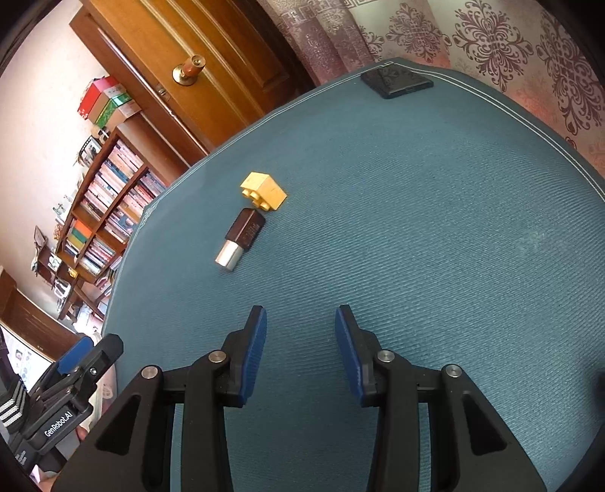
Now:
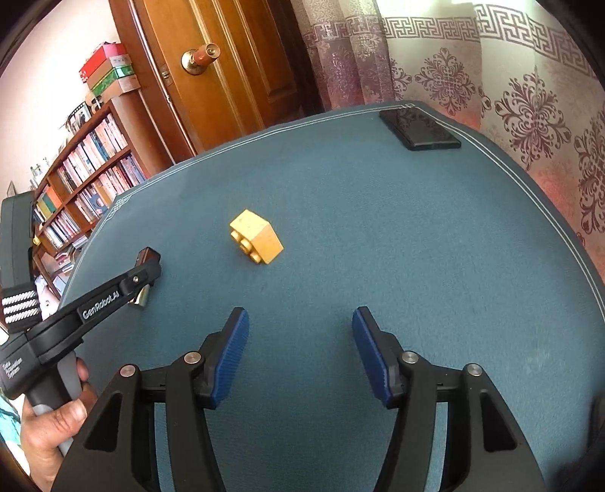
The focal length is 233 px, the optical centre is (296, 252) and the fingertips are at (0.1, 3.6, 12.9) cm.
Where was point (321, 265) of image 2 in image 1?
[321, 207]
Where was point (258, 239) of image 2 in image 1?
[263, 189]
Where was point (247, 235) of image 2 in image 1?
[254, 188]
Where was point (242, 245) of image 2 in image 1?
[252, 197]
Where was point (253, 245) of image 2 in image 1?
[260, 195]
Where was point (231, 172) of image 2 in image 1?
[239, 157]
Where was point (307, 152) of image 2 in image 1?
[301, 123]
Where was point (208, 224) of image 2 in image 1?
[226, 203]
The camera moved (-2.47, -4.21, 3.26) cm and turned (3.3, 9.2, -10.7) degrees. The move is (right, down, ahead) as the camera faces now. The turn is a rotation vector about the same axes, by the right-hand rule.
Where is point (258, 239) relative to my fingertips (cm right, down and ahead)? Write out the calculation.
Same point in image 1: (263, 189)
Lens distortion: small
Corrected for the turn = (263, 189) rotated by (-3.3, -9.2, 10.7) degrees = (236, 193)
Disparity in y = 193 - 239 = -46 px
Pixels from centre = 193 - 252 = -59 px
Depth = (focal length * move down - pixels from centre * move ahead) / disparity = (233 * (-4.21) - (-59) * 3.26) / (-46) = (-980.93 - (-192.34)) / (-46) = -788.59 / (-46) = 17.1 cm
Right of the camera = (x - centre x) * depth / focal length = (258 - 296) * 17.1 / 233 = -2.8 cm
Down from the camera = (y - centre y) * depth / focal length = (239 - 252) * 17.1 / 233 = -1.0 cm
Offset = (right, down, depth) - fingertips = (-2.8, -1.0, 17.1) - (0.1, 3.6, 12.9) = (-2.9, -4.6, 4.2) cm
Would the fingertips close on that exact spot? no
